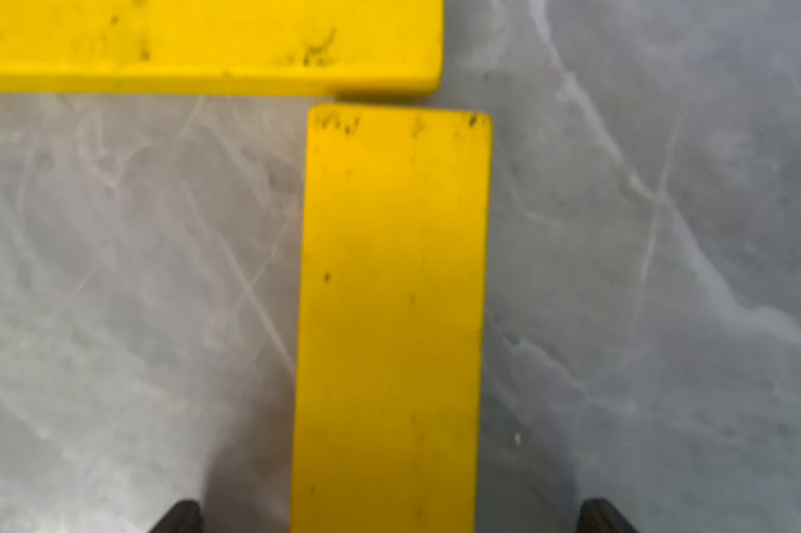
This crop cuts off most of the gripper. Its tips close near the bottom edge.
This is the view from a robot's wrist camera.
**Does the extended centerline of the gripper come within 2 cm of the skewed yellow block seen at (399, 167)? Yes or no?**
No

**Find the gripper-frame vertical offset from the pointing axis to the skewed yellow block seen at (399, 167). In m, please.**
0.057 m up

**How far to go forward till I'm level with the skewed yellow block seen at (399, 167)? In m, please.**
0.018 m

